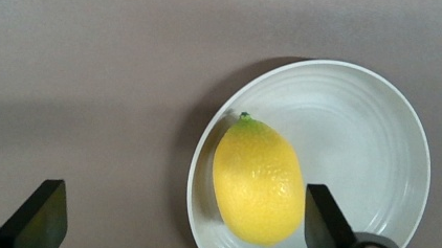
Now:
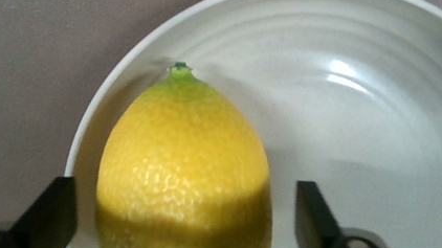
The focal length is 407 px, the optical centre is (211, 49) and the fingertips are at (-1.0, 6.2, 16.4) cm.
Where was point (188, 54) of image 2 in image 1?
[243, 105]
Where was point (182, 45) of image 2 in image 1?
[241, 101]
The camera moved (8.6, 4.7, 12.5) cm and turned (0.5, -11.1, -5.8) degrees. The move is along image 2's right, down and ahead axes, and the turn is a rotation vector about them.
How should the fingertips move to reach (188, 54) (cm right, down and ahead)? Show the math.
Same point in image 1: (243, 105)
Lens distortion: small
Corrected for the turn = (243, 105) rotated by (-0.5, 11.1, 5.8) degrees = (318, 118)
Shift in x = 318 − 188 = 130 px
Pixels from centre = 318 − 211 = 107 px
Depth = (focal length × move right − pixels from centre × move ahead) / shift = (407 × 8.6 − 107 × 12.5) / 130 = (3500.2 − 1337.5) / 130 = 2162.7 / 130 = 16.6 cm
Right of the camera = (x − centre x) × depth / focal length = (188 − 211) × 16.6 / 407 = -0.9 cm
Down from the camera = (y − centre y) × depth / focal length = (54 − 49) × 16.6 / 407 = 0.2 cm
From the fingertips = (right, down, depth) − fingertips = (-0.9, 0.2, 16.6) − (-1.0, 6.2, 16.4) = (0.1, -6.0, 0.2) cm
Would the fingertips close on that exact spot? no
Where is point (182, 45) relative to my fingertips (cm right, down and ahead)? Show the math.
Same point in image 1: (241, 101)
Lens distortion: small
Corrected for the turn = (241, 101) rotated by (-0.5, 11.1, 5.8) degrees = (317, 113)
Shift in x = 317 − 182 = 135 px
Pixels from centre = 317 − 211 = 106 px
Depth = (focal length × move right − pixels from centre × move ahead) / shift = (407 × 8.6 − 106 × 12.5) / 135 = (3500.2 − 1325) / 135 = 2175.2 / 135 = 16.1 cm
Right of the camera = (x − centre x) × depth / focal length = (182 − 211) × 16.1 / 407 = -1.1 cm
Down from the camera = (y − centre y) × depth / focal length = (45 − 49) × 16.1 / 407 = -0.2 cm
From the fingertips = (right, down, depth) − fingertips = (-1.1, -0.2, 16.1) − (-1.0, 6.2, 16.4) = (-0.1, -6.4, -0.3) cm
Would the fingertips close on that exact spot? no
